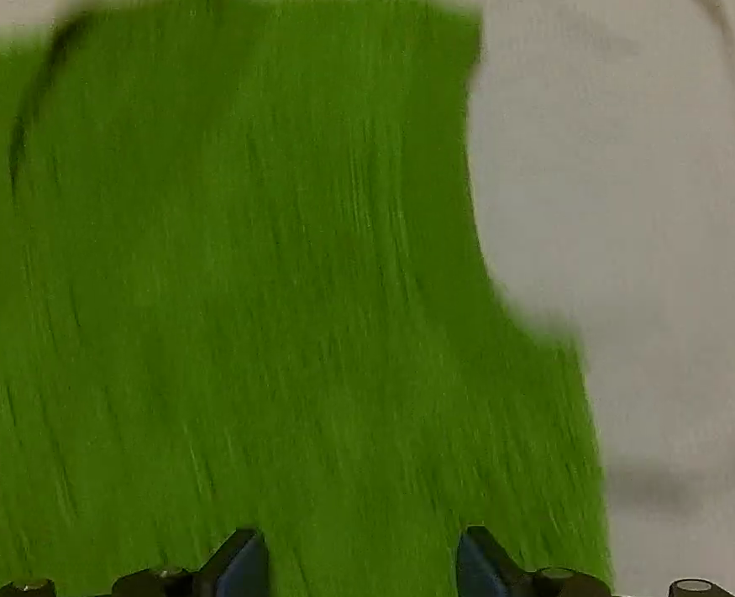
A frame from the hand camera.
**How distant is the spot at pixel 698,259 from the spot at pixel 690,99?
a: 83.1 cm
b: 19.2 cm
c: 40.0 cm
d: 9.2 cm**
d: 9.2 cm

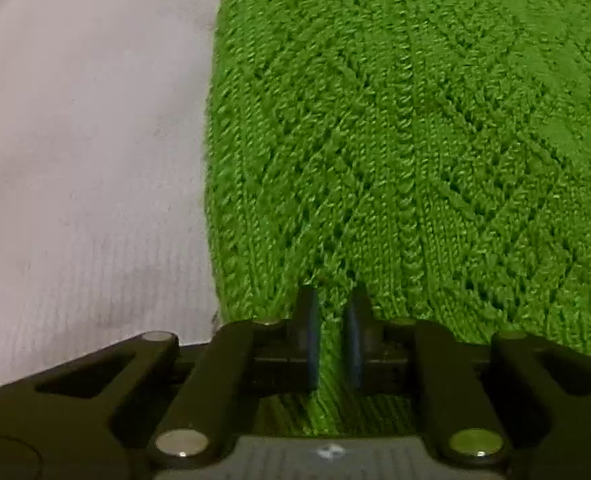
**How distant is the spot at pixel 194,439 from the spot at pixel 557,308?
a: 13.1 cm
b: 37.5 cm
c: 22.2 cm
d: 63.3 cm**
a: 13.1 cm

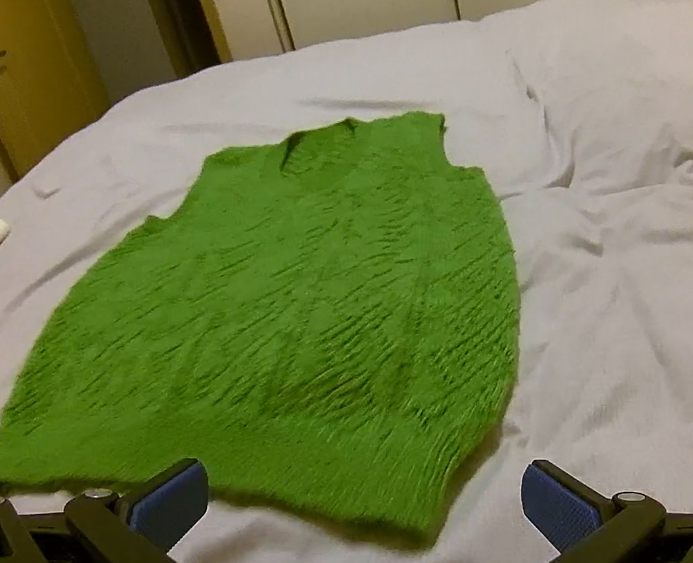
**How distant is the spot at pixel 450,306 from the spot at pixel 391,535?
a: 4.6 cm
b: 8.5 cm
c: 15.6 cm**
c: 15.6 cm

